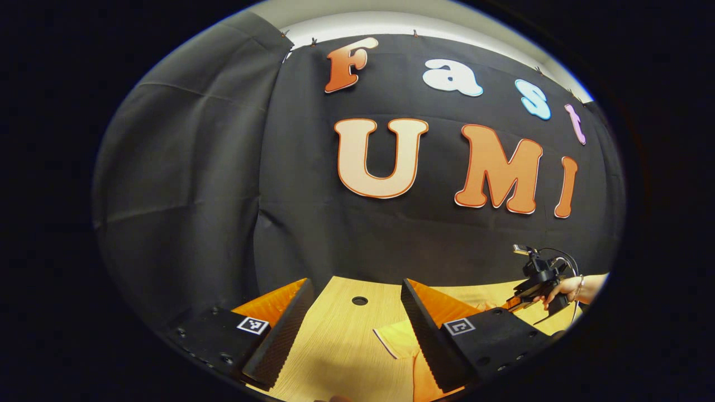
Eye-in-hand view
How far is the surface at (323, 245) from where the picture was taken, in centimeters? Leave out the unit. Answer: 73.9
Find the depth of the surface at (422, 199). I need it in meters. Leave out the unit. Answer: 0.605
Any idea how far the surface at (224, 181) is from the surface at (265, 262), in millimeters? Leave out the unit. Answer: 399
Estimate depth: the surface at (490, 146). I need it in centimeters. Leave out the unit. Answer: 47.7
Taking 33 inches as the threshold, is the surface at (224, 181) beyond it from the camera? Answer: no
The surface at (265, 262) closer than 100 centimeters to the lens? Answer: yes
